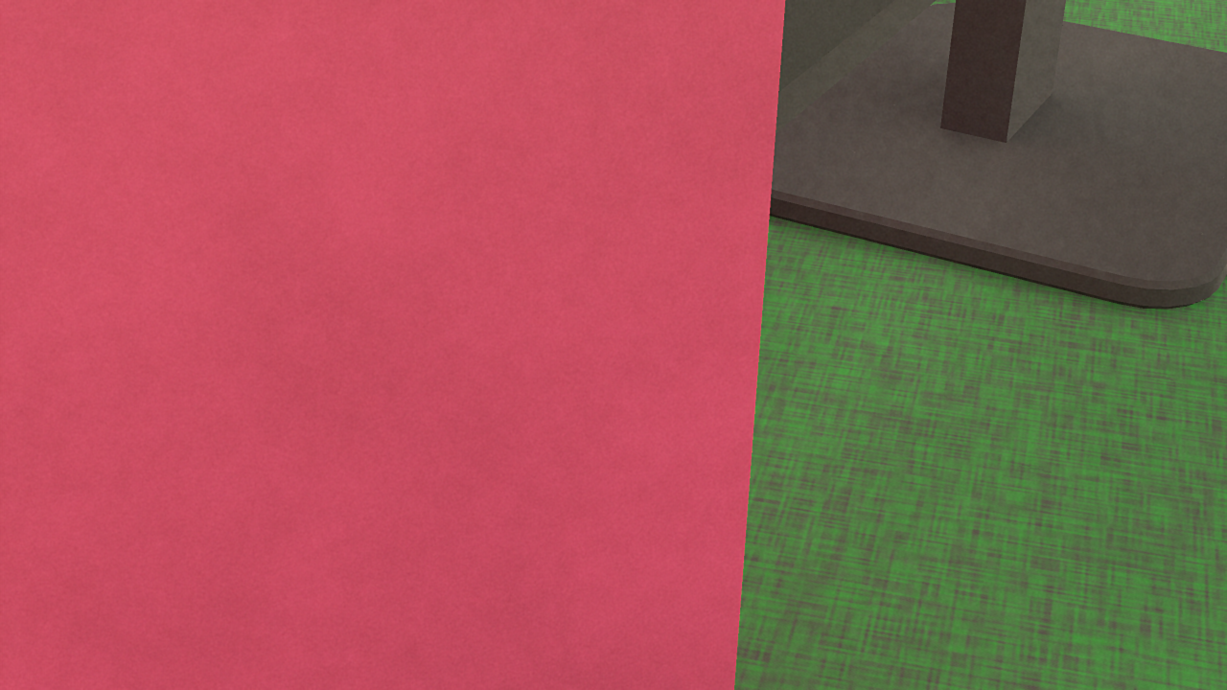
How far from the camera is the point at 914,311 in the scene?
0.59 m

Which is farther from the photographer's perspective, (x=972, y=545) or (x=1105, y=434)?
(x=1105, y=434)

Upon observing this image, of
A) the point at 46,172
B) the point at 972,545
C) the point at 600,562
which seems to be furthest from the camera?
the point at 972,545

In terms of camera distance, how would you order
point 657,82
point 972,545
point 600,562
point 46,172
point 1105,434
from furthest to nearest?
point 1105,434, point 972,545, point 600,562, point 657,82, point 46,172

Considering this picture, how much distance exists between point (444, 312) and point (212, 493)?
0.04m

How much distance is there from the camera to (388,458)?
0.29 m

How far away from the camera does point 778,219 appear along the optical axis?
0.65 meters

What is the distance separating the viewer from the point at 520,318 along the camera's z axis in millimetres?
283

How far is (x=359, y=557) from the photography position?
29.4 cm

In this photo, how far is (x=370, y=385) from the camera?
0.28 metres

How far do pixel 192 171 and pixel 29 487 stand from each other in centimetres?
5.3

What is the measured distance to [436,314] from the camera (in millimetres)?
278

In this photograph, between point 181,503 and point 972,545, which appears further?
point 972,545

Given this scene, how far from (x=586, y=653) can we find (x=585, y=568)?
1.8 centimetres

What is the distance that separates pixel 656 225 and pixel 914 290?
335 mm

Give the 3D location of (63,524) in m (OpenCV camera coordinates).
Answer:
(-0.079, 0.026, 0.274)

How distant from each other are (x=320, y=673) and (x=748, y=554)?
0.20 metres

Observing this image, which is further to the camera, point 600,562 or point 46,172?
point 600,562

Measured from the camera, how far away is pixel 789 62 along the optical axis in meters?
0.45

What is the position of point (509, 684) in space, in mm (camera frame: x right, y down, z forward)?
(-17, 57, 317)

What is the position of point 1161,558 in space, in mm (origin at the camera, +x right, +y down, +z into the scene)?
(139, 54, 484)

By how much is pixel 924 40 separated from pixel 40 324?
22.30 inches

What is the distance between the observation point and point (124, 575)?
281mm
